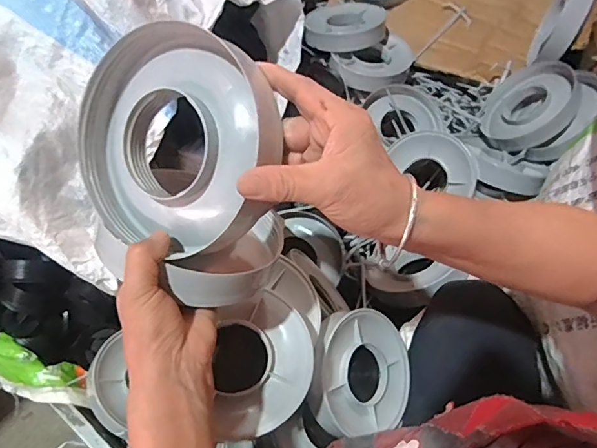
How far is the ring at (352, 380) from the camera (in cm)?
57.8
